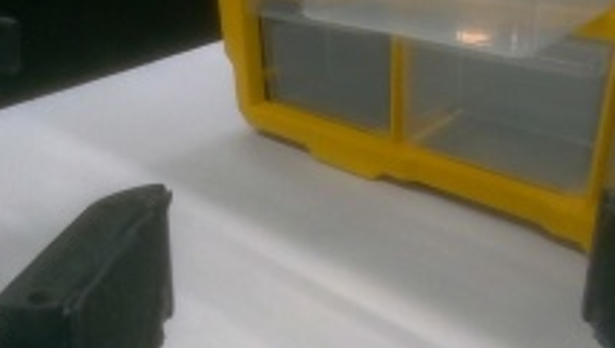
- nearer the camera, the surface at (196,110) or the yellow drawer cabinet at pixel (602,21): the yellow drawer cabinet at pixel (602,21)
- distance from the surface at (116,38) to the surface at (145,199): 58.0 cm
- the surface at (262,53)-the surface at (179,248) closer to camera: the surface at (179,248)
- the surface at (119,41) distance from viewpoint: 63.0 cm
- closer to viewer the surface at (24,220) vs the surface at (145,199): the surface at (145,199)
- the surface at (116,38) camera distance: 62.8 cm
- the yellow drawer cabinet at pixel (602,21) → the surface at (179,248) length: 23.3 cm
